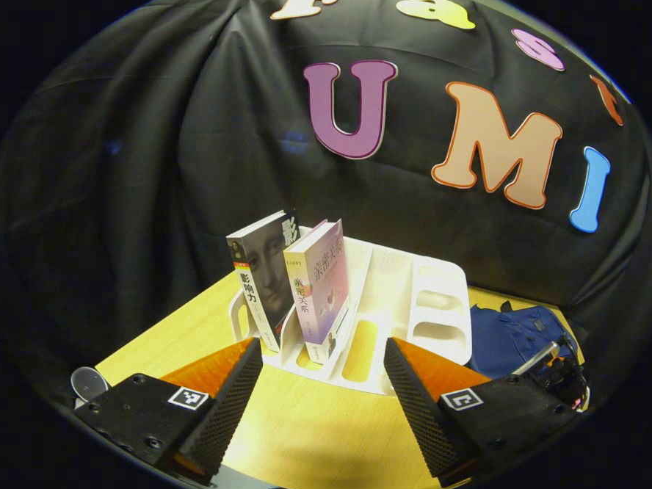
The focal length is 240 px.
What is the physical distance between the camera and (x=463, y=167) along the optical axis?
0.447 metres

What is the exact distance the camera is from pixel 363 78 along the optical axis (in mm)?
402

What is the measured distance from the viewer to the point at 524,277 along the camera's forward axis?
1.748ft

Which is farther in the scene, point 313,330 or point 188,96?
point 188,96

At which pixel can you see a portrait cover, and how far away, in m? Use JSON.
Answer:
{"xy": [262, 276], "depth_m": 0.322}

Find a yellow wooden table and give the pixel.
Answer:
[310, 430]

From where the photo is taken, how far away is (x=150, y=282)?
60.5cm

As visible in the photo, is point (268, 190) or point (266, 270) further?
point (268, 190)

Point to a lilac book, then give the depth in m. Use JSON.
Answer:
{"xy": [319, 287], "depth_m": 0.322}

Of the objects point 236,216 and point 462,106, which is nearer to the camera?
point 462,106

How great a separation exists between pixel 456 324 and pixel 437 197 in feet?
1.221

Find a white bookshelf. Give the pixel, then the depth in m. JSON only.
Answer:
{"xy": [424, 298], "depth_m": 0.350}

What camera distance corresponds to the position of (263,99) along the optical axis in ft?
1.681

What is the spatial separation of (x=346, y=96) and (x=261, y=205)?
43.4cm

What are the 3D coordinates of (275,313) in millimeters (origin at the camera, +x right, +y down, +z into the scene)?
(-81, 126, 359)

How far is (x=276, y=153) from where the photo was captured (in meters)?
0.604

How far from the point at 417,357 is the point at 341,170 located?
0.547 m

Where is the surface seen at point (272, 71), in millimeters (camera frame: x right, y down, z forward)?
(-147, -533, 461)

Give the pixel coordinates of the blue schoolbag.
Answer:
(509, 335)

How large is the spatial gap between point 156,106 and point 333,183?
1.882 feet

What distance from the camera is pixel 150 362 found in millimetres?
292

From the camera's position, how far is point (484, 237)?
1.743ft
